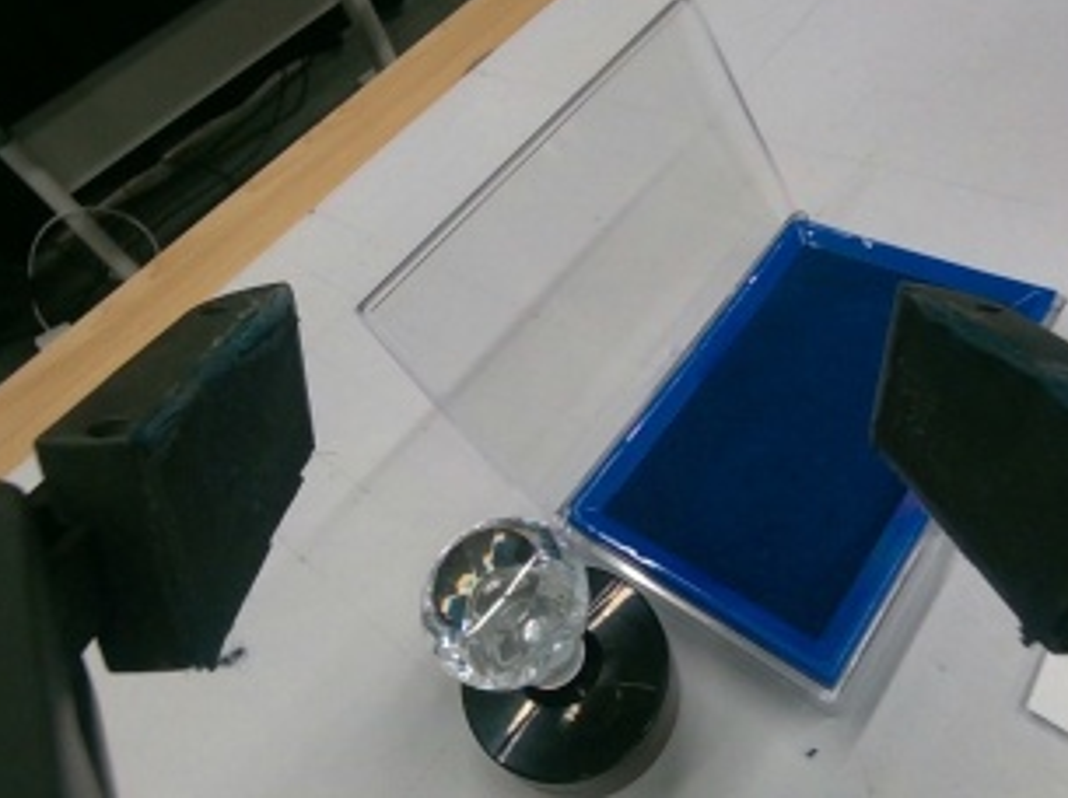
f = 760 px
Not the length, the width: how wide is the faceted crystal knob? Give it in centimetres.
around 3.3 cm
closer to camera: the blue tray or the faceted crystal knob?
the faceted crystal knob
